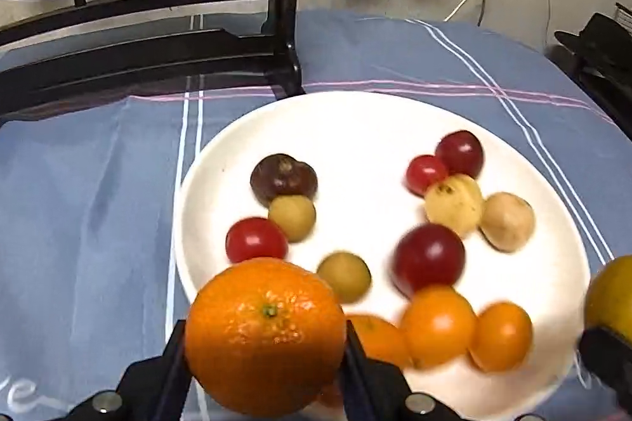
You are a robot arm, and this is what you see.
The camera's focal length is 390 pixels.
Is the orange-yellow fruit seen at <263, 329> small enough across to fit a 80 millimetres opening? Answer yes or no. Yes.
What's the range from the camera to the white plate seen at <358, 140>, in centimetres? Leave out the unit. 27.9
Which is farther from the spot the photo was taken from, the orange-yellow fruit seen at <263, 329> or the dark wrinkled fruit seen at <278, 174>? dark wrinkled fruit
